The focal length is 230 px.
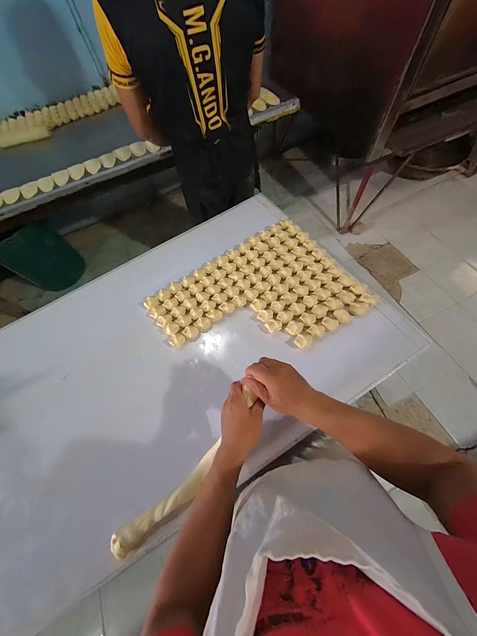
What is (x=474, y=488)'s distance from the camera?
29.6 centimetres

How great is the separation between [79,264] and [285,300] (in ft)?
7.189

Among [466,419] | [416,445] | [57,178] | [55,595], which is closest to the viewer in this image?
[416,445]

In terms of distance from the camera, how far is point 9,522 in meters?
0.565

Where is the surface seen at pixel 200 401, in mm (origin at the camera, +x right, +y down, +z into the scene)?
(-103, 225, 635)

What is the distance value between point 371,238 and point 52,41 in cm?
230.9

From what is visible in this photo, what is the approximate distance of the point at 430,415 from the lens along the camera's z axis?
1.236m

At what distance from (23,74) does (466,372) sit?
10.028ft

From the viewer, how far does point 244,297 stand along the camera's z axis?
742 millimetres

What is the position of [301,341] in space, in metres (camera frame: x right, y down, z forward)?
(0.172, 0.065, 0.639)

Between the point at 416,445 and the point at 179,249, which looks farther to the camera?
the point at 179,249

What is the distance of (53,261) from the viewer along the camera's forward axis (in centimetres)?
196.8

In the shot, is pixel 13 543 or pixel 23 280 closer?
pixel 13 543

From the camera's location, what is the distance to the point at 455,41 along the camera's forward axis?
1004mm

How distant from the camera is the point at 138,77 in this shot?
740mm

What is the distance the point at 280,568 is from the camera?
26.4 cm

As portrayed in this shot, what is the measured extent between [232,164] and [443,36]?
42.20 inches

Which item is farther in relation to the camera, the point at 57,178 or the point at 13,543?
the point at 57,178

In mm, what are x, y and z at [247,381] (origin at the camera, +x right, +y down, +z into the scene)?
(17, 121, 447)

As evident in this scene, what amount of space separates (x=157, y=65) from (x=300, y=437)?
1.162 m

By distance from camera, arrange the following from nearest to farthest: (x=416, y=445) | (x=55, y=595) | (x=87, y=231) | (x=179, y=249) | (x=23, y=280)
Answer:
(x=416, y=445) → (x=55, y=595) → (x=179, y=249) → (x=23, y=280) → (x=87, y=231)

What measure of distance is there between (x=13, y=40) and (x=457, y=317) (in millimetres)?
2933

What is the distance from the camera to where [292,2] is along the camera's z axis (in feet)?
5.461
